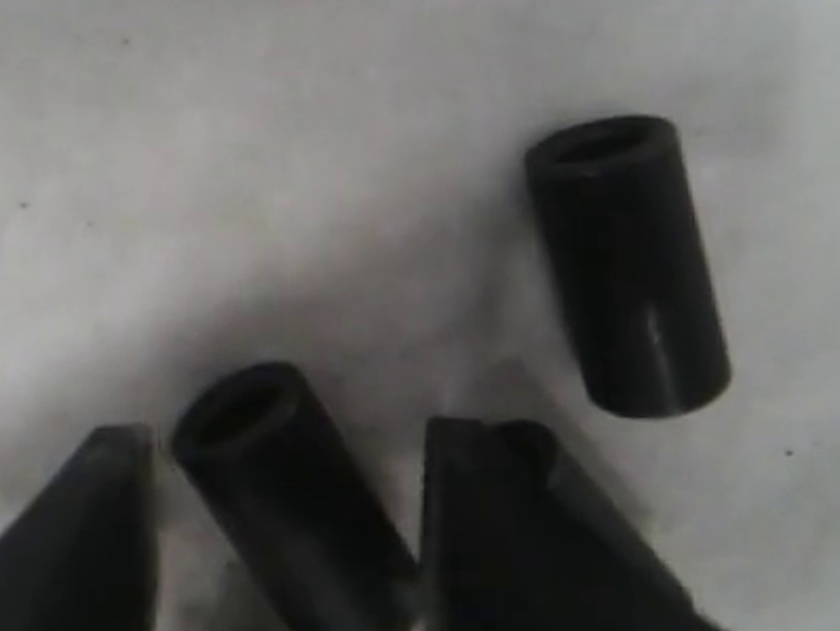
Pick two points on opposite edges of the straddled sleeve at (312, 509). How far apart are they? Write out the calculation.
Physical size ≈ 1.8 cm
Edge pixels: (238, 558), (364, 476)
Size in the image = √((364 - 238)² + (558 - 476)²) = 150 px
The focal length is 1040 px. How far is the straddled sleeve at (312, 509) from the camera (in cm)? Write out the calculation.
Depth = focal length · physical size / size in the image = 1040 · 1.8 / 150 = 12.5 cm
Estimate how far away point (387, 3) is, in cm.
12.7
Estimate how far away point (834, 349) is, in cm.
15.4
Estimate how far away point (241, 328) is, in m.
0.13
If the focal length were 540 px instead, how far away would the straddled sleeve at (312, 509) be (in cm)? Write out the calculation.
Depth = focal length · physical size / size in the image = 540 · 1.8 / 150 = 6.5 cm
